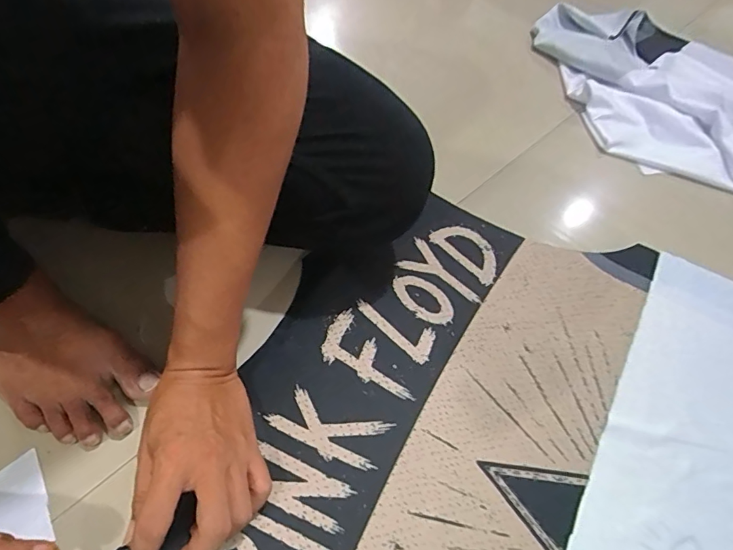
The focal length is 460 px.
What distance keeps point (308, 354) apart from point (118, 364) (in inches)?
6.76

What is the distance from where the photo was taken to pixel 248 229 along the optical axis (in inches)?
12.71

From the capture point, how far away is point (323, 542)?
341mm

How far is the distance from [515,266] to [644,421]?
189 millimetres

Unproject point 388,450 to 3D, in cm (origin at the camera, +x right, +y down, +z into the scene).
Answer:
(1.7, 15.3, 39.3)

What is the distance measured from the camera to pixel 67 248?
1.446 feet

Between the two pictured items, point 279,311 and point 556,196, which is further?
point 556,196

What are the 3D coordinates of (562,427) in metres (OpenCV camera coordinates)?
(0.173, 0.141, 0.433)

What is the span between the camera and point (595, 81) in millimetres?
727

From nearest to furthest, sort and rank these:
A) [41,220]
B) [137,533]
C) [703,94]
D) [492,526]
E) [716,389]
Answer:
1. [137,533]
2. [492,526]
3. [41,220]
4. [716,389]
5. [703,94]

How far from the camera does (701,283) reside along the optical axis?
551mm

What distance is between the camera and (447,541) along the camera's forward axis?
35.7 cm

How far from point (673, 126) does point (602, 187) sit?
0.114m

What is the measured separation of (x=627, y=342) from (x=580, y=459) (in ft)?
0.477

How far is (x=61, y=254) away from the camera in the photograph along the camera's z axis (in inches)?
17.23

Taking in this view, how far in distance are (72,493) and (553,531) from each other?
39.0 centimetres

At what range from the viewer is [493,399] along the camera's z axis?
43.8cm

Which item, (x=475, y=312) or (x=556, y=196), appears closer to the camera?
(x=475, y=312)

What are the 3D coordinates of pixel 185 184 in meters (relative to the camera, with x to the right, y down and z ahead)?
(-0.126, -0.060, 0.312)

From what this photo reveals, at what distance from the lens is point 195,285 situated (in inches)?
13.06

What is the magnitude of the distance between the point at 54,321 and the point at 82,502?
0.151 meters

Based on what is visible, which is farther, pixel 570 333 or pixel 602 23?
pixel 602 23

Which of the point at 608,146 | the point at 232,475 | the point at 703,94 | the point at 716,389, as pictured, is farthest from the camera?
the point at 703,94
